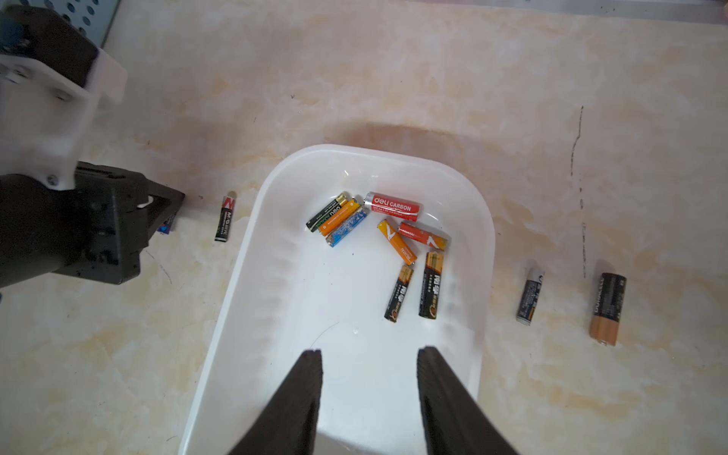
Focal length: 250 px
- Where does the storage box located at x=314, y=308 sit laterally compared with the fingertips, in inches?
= left: 1.9
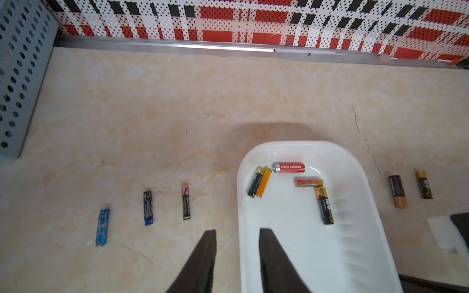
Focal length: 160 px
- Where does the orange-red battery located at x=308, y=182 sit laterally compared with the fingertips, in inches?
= right: 4.4
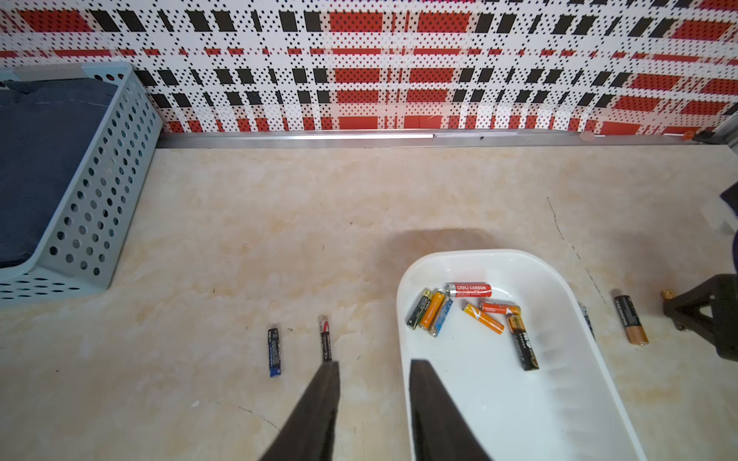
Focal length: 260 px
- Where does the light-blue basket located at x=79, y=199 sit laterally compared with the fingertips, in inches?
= left: 11.9
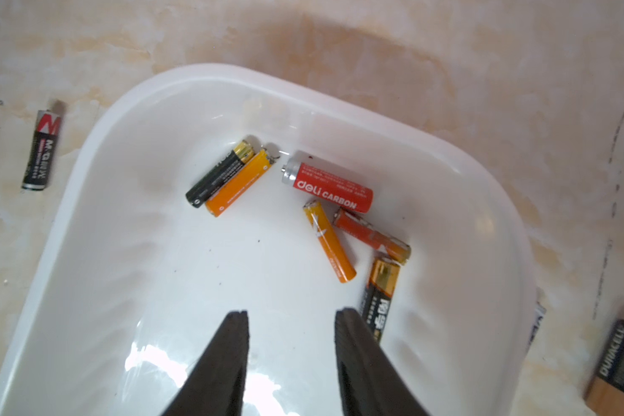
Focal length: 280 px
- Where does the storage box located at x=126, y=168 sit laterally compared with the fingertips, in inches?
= left: 2.6
